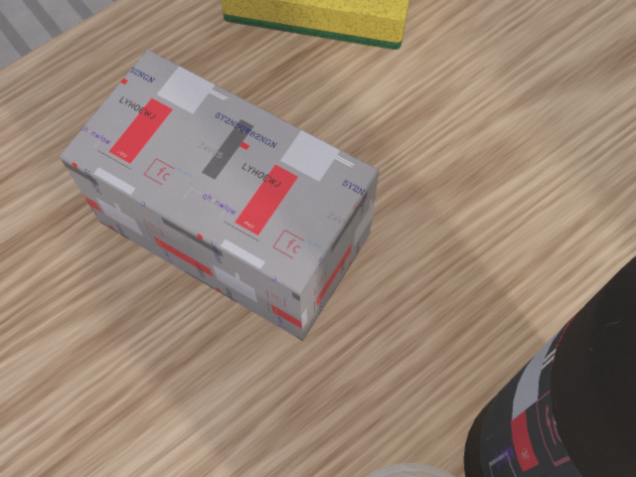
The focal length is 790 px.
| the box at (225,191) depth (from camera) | 34.0 cm |
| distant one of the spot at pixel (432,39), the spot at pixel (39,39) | the spot at pixel (39,39) |
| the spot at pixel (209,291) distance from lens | 40.0 cm |
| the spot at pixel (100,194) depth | 36.3 cm |
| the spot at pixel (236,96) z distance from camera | 35.9 cm |
